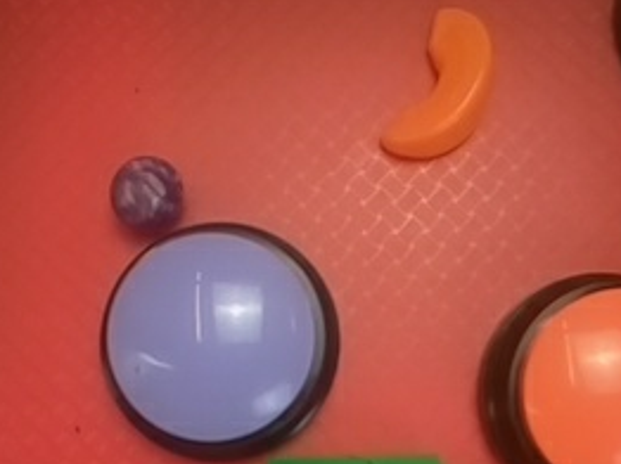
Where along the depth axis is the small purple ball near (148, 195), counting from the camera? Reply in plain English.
That's 29.2 centimetres.

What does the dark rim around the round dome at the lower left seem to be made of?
It seems to be made of plastic.

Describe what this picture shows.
A red surface holds a purple-blue domed button with a black rim, a small swirled purple ball, an orange crescent-shaped object, and part of an orange domed button at the right edge, with a strip of green at the bottom.

